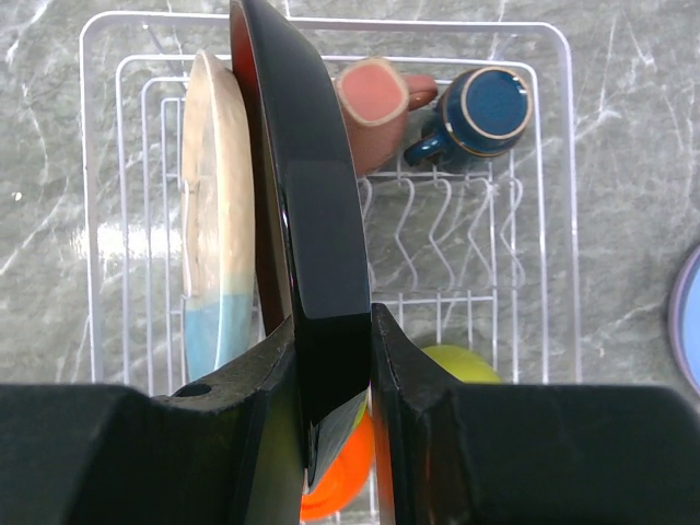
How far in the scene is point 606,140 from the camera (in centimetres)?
40.9

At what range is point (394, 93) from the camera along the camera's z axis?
27.4 cm

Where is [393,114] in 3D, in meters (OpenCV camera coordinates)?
(0.022, -0.093, 0.274)

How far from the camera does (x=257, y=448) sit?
0.07 m

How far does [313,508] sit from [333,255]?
260mm

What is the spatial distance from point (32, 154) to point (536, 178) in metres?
0.44

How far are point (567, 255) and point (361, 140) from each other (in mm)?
238

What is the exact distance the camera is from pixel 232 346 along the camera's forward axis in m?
0.18

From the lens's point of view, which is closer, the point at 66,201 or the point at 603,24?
the point at 66,201

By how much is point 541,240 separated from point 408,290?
13.5 cm

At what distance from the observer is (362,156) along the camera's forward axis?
31.2cm

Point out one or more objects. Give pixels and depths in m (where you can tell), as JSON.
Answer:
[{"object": "cream-and-blue plate", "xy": [213, 219]}, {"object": "upright dark red-rimmed plate", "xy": [306, 219], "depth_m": 0.109}]

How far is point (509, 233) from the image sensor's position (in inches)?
15.67

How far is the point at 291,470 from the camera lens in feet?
0.34

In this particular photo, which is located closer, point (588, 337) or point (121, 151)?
point (121, 151)

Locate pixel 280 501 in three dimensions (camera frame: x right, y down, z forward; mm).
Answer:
(-16, 51, 90)

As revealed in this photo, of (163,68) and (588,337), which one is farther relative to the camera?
(588,337)

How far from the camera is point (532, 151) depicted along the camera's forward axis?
1.316ft
